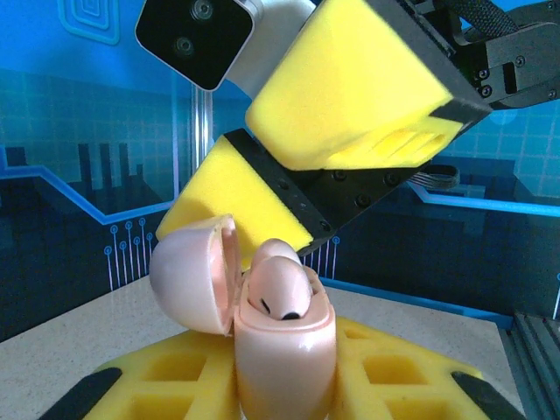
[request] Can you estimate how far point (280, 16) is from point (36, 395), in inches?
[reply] 20.0 in
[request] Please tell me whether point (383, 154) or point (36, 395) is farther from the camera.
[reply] point (36, 395)
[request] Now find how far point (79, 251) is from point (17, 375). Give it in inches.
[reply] 8.9 in
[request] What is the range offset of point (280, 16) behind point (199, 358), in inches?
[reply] 3.0 in
